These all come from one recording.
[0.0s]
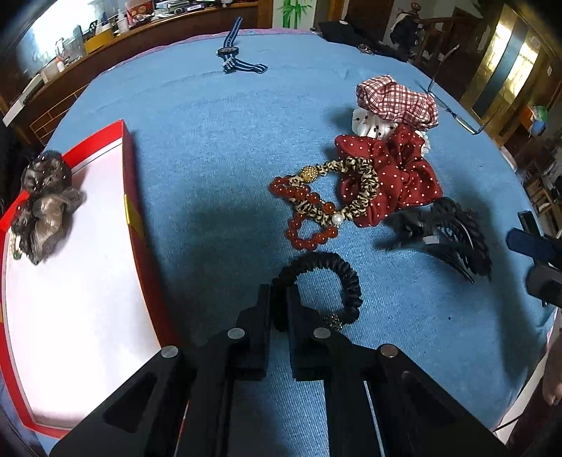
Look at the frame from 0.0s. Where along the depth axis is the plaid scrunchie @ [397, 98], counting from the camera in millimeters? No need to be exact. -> 125 mm
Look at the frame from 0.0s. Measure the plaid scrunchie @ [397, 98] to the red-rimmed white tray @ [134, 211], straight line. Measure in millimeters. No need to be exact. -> 214 mm
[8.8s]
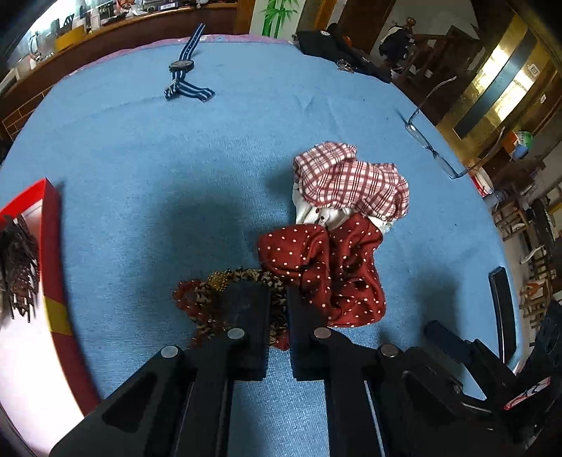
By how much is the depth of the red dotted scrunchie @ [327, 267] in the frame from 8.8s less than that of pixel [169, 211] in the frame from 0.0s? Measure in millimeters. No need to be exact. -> 26 mm
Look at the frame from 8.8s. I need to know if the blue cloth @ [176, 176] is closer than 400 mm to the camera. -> yes
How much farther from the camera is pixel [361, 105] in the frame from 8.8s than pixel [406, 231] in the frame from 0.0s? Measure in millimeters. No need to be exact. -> 154 mm
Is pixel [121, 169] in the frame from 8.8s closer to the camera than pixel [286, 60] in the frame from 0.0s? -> yes
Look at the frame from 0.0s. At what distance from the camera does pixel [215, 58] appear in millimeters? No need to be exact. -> 279 mm
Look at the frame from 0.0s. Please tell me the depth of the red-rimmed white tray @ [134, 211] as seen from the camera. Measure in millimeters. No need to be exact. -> 126 mm
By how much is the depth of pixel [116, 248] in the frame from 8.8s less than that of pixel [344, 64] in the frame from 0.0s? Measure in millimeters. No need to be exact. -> 165 mm
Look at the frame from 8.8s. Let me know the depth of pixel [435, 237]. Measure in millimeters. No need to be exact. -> 203 mm
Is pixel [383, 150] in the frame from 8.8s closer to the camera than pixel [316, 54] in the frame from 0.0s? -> yes
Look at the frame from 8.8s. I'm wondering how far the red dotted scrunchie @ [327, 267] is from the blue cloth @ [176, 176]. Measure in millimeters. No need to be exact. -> 142 mm
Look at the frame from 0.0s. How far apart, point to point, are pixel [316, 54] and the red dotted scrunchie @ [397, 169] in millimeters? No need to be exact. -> 355 mm
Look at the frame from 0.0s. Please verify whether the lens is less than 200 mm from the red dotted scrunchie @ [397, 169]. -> yes
